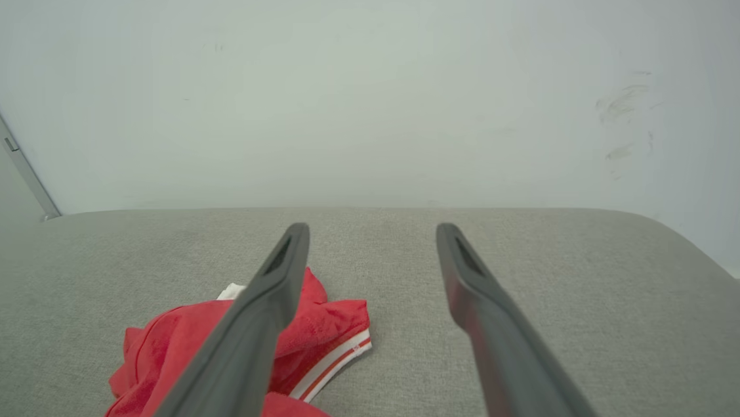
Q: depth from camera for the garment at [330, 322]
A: 0.247 meters
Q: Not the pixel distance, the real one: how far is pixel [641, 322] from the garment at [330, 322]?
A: 0.285 meters
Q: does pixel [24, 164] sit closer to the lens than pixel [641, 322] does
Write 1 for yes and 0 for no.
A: 0
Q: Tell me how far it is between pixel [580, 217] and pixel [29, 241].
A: 0.879 meters
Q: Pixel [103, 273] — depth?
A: 0.397 meters
